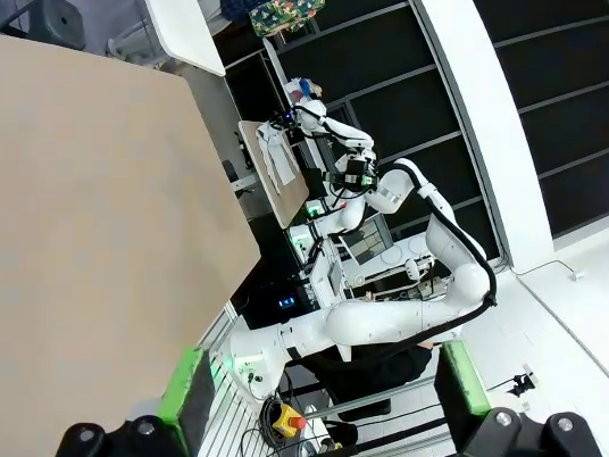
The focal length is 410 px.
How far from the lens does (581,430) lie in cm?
8.4

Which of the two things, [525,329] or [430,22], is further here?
[430,22]

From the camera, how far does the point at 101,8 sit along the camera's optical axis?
162.3 centimetres

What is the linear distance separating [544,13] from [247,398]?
4.623 metres

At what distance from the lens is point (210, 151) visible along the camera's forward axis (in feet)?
3.754

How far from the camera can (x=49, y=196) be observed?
48.6 cm

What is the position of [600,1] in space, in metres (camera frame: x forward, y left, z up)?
(3.299, -3.314, 2.630)

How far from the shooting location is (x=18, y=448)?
0.977ft

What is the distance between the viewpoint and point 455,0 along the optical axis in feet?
11.980

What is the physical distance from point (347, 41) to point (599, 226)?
3.486 meters

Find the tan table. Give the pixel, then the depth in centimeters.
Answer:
[67, 222], 50.7 centimeters

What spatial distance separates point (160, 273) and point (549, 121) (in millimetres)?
4394

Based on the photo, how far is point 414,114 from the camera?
13.881 feet

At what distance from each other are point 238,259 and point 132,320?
498 mm

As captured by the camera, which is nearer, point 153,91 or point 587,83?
point 153,91

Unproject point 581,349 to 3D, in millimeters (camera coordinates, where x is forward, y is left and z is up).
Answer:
(2458, -2024, -885)

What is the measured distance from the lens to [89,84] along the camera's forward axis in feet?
2.124

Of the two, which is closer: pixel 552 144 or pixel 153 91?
pixel 153 91
